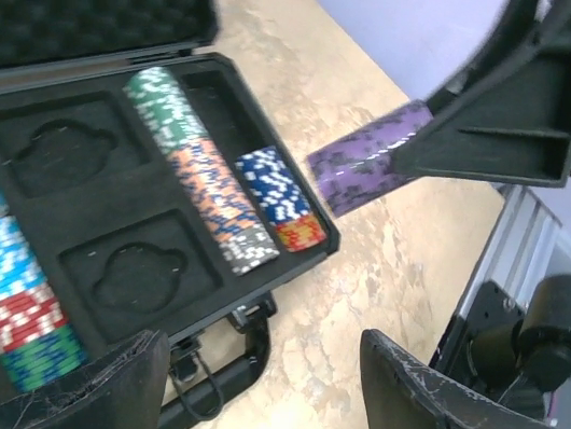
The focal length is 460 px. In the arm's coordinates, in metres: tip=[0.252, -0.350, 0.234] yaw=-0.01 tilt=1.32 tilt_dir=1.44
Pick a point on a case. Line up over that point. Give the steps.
Case: at (24, 65)
Spot straight below the gripper: (140, 422)
Offset right in the image ≈ -0.126 m
Offset up in the image ≈ 0.229 m
Image right, in the arm's axes = (cos(yaw), sin(yaw)) = (cos(-0.01), sin(-0.01)) = (1.000, -0.010)
Image up, in the arm's axes = (-sin(yaw), cos(yaw)) = (0.010, 1.000)
Move = offset right × image right + offset up × image up = -0.126 × (1.000, -0.010) + 0.229 × (0.010, 1.000) = (-0.124, 0.230) m
New position = tip + move = (0.252, -0.350) + (-0.124, 0.230) = (0.128, -0.120) m
Distance to move = √((-0.124)² + 0.230²) = 0.261 m
Already lined up (within 0.02 m)? 0.261 ≥ 0.02, so no
